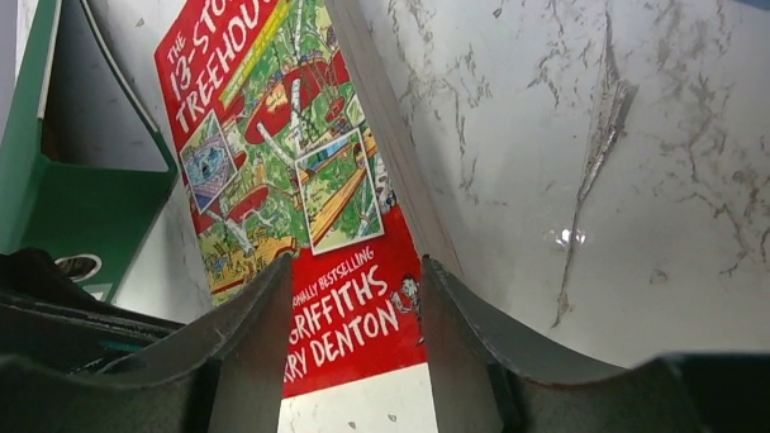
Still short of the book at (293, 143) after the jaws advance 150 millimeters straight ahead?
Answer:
No.
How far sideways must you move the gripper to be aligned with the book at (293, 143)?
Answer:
25 millimeters to the left.
